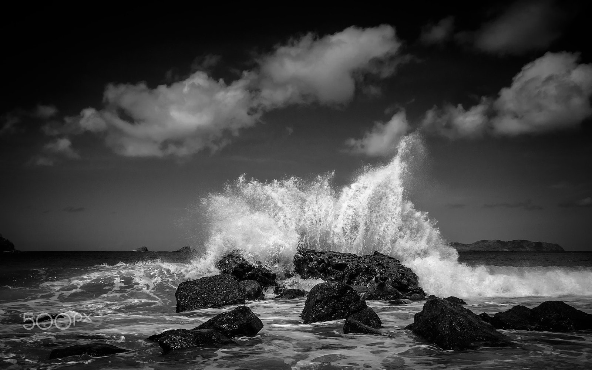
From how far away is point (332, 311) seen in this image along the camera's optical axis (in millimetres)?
7914

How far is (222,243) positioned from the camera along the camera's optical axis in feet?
55.4

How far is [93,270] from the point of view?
1880 cm

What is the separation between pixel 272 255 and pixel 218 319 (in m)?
9.04

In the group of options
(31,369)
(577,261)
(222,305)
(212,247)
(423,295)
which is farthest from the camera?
(577,261)

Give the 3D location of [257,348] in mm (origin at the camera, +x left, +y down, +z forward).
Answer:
(694, 2963, 5715)

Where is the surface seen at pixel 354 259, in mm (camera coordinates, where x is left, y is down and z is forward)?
(-2576, 3283, 13852)

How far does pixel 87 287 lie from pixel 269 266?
791 centimetres

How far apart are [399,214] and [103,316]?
14.8 meters

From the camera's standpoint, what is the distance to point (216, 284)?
417 inches

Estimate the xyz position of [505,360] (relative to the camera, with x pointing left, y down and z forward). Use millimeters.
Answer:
(-3228, 2707, 4848)

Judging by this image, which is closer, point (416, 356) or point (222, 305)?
point (416, 356)

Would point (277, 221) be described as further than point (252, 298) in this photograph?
Yes

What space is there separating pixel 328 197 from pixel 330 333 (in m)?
12.7

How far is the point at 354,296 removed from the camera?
827 cm

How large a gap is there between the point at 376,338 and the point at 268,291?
754 cm

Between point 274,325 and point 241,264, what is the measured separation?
21.1 ft

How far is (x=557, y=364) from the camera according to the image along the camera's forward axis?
477 centimetres

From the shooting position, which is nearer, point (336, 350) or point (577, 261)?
point (336, 350)

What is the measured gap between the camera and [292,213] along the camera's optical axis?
18.2 metres

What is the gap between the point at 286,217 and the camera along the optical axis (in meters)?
18.0

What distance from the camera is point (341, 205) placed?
61.7ft

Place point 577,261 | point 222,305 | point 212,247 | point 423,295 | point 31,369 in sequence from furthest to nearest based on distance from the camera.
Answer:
point 577,261, point 212,247, point 423,295, point 222,305, point 31,369
